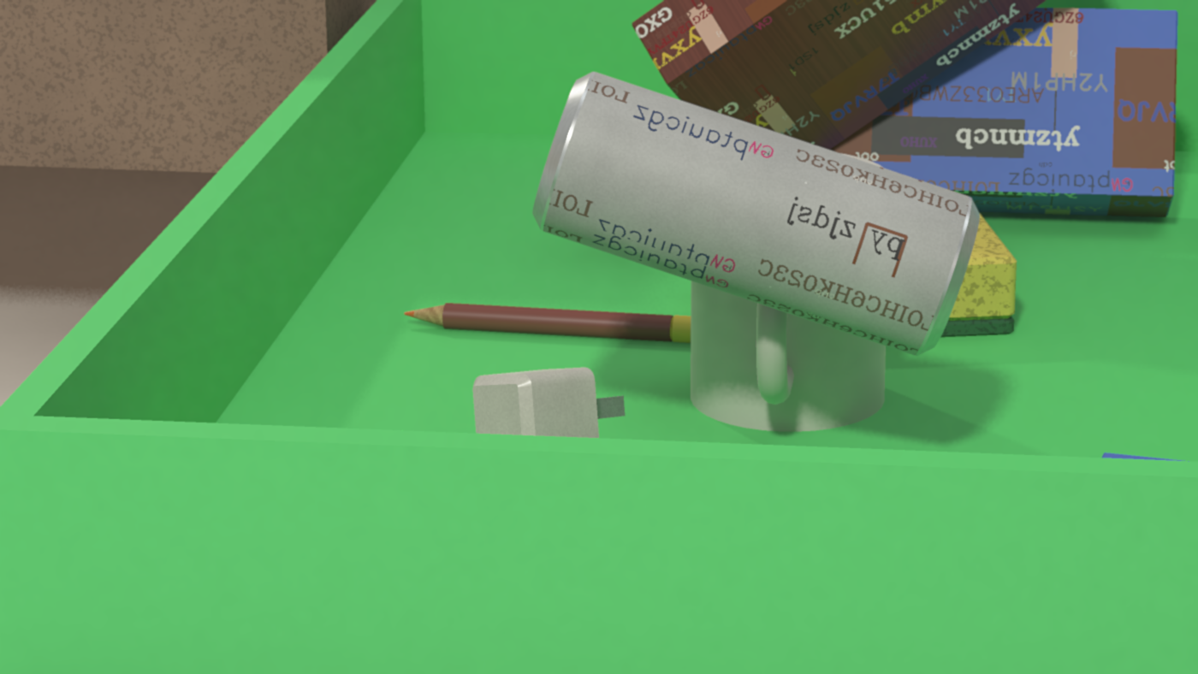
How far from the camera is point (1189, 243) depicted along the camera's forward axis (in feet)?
3.961

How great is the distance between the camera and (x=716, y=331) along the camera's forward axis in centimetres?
100.7

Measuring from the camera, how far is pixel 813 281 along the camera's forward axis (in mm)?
915

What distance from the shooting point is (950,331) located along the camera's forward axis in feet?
3.598

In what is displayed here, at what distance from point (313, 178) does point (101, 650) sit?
36.1 centimetres

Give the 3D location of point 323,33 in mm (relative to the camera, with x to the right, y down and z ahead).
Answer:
(-121, -134, 1302)

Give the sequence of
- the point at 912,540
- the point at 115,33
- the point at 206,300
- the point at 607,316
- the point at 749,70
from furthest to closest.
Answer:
the point at 115,33 → the point at 749,70 → the point at 607,316 → the point at 206,300 → the point at 912,540

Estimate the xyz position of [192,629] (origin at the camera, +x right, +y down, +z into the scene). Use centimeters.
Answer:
(-11.3, 8.1, 82.2)

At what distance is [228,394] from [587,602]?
26.9 cm

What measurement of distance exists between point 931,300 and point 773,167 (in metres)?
0.064

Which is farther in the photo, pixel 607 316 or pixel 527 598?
pixel 607 316

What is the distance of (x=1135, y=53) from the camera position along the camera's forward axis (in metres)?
1.220

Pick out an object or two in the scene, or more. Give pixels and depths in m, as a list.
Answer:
- can (756, 214): 0.911 m
- pen (558, 322): 1.098 m

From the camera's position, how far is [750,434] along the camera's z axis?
1.003m

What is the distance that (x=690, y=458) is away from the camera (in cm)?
78.6

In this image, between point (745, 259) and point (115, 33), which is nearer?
point (745, 259)

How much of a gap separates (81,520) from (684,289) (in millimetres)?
389

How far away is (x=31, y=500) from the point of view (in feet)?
2.676
